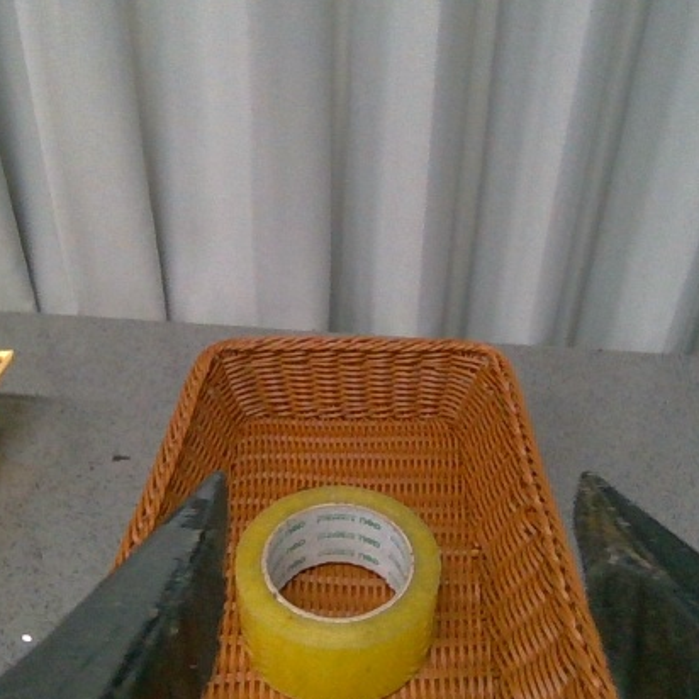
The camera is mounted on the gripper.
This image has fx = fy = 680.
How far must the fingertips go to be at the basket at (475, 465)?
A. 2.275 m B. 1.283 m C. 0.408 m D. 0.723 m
C
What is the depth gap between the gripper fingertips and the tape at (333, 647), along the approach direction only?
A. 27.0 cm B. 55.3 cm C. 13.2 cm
C
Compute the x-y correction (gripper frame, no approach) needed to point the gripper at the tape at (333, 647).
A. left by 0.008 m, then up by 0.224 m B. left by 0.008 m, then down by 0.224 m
B
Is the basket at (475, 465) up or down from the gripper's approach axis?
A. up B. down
B
